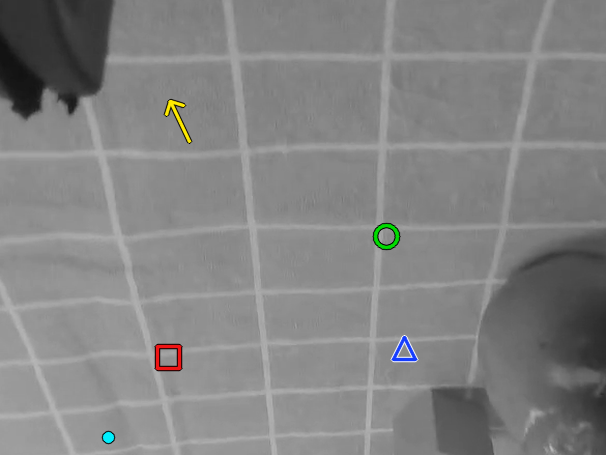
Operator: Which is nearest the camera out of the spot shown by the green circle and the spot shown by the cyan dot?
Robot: The spot shown by the green circle.
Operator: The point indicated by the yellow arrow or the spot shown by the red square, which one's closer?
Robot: The point indicated by the yellow arrow.
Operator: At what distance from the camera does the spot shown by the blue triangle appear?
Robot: 423mm.
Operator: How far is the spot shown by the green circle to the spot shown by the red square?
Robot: 122mm.
